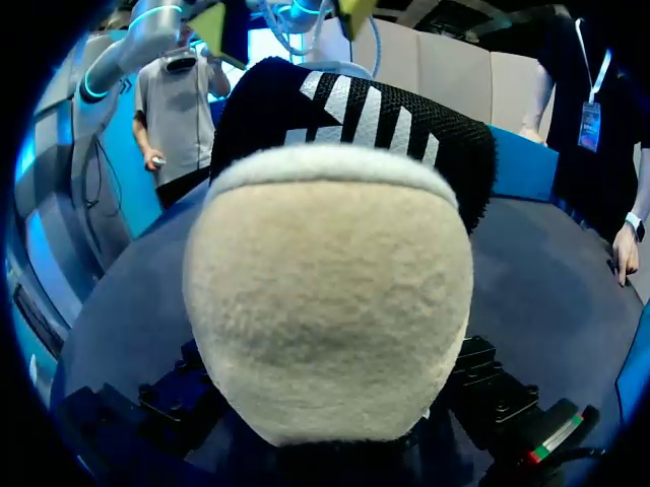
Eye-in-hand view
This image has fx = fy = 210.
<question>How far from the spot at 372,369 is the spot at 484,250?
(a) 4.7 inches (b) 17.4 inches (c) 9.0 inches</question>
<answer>(c) 9.0 inches</answer>
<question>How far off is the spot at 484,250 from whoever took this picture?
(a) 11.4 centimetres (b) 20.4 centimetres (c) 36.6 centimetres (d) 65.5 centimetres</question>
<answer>(b) 20.4 centimetres</answer>
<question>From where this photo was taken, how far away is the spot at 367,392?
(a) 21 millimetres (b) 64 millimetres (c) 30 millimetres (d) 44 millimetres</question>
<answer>(d) 44 millimetres</answer>
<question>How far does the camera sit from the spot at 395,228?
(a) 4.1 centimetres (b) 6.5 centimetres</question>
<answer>(a) 4.1 centimetres</answer>
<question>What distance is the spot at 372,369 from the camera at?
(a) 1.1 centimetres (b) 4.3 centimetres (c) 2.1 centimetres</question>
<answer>(b) 4.3 centimetres</answer>
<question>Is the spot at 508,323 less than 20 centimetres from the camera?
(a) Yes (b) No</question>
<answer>(a) Yes</answer>
